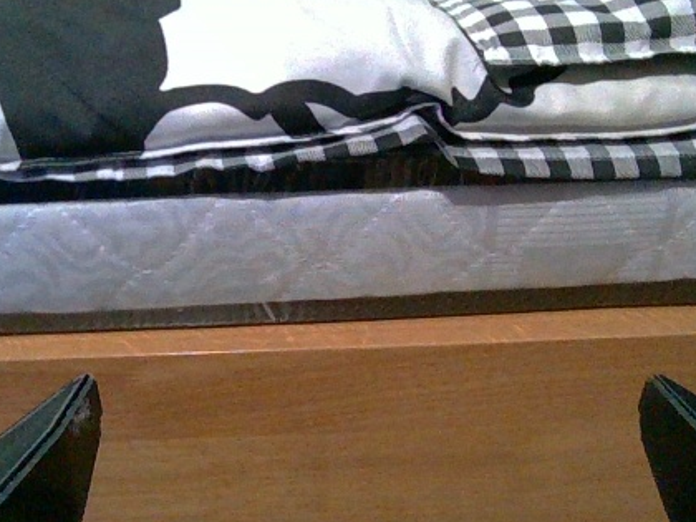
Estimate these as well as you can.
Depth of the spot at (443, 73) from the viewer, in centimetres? 27.5 cm
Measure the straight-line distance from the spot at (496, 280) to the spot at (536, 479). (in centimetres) 11.0 cm
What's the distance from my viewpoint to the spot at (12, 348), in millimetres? 282 mm
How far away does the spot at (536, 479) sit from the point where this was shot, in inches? 13.7 in
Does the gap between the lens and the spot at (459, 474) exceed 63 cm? no
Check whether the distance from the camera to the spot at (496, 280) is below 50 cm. yes
